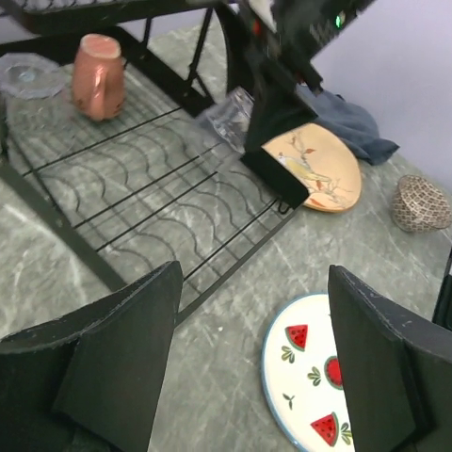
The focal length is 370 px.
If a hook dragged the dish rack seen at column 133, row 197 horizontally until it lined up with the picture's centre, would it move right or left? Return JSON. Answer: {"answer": "right"}
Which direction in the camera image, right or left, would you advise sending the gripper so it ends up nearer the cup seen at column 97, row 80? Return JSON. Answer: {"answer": "left"}
